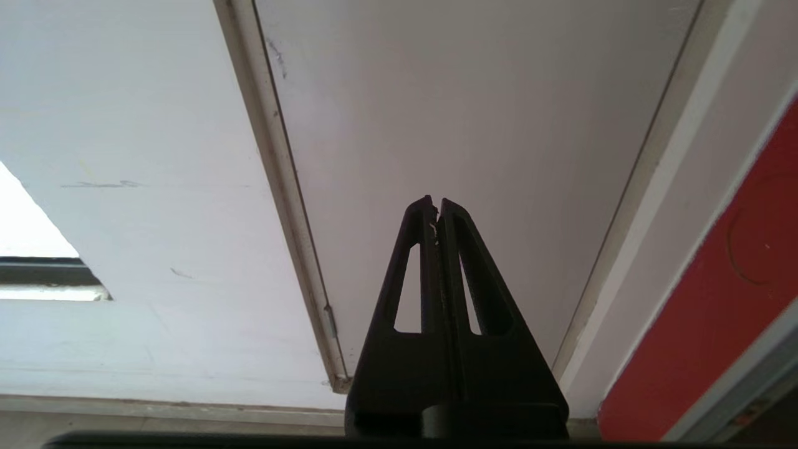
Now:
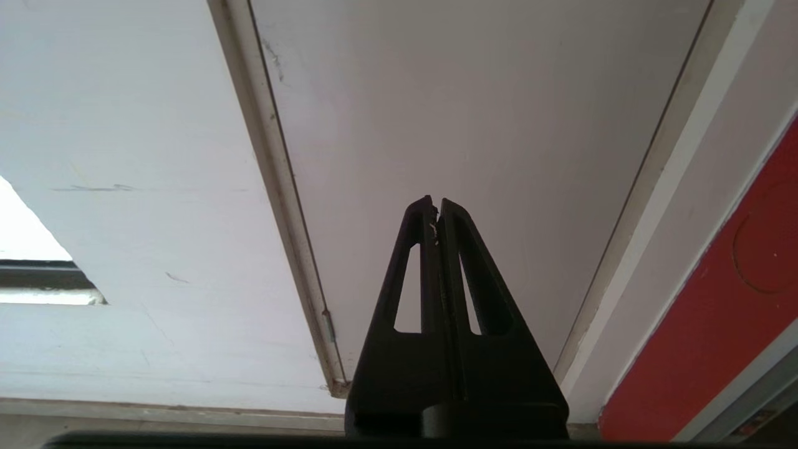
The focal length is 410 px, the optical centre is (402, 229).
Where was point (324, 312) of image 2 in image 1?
[326, 307]
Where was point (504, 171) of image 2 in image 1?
[503, 167]
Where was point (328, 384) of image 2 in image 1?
[330, 380]
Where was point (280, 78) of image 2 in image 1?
[283, 76]
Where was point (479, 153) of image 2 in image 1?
[478, 149]
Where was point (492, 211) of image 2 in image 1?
[491, 206]
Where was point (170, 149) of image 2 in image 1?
[175, 146]
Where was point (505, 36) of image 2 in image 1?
[502, 34]
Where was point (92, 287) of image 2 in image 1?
[98, 283]
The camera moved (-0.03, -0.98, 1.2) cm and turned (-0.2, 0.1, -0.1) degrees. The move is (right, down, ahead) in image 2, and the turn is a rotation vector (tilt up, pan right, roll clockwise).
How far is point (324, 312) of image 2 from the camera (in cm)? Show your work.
Same point in image 1: (326, 307)
Lens distortion: small
With the camera's turn undone = (326, 307) rotated by (0.2, -0.1, 0.1) degrees = (325, 305)
Parallax in y = 305 - 312 = -7 px, too small to triangulate
Depth ~ 84.7 cm
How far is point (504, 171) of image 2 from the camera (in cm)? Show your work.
Same point in image 1: (503, 167)
Lens distortion: small
With the camera's turn undone = (503, 167) rotated by (0.2, -0.1, 0.1) degrees = (502, 166)
Parallax in y = 166 - 171 = -5 px, too small to triangulate
Depth ~ 59.5 cm
